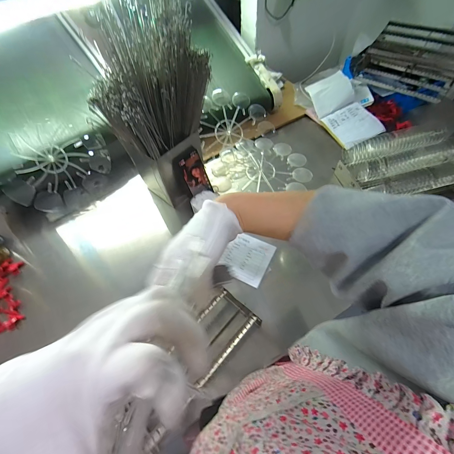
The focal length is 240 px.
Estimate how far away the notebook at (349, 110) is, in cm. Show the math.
Edges: (327, 76), (360, 142)
Physical size parallel to the image plane ≈ 27.7 cm
Size in pixels = sqrt((360 - 327)^2 + (142 - 76)^2) = 74 px
Depth = focal length * physical size / size in pixels = 240 * 27.7 / 74 = 89.8 cm
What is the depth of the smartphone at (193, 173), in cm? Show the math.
Edges: (194, 149), (209, 191)
Physical size parallel to the image plane ≈ 13.2 cm
Size in pixels = sqrt((209 - 194)^2 + (191 - 149)^2) = 45 px
Depth = focal length * physical size / size in pixels = 240 * 13.2 / 45 = 70.4 cm
